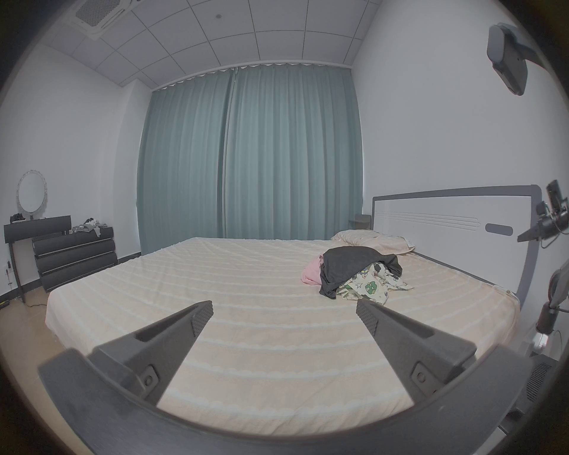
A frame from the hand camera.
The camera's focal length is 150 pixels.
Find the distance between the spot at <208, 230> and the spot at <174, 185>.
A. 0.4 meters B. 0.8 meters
B
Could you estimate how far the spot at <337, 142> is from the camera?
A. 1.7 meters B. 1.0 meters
A
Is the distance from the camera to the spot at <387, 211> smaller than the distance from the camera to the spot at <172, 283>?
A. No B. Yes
A
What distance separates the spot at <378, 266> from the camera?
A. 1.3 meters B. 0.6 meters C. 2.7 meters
B
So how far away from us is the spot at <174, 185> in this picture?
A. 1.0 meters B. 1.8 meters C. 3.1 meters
B
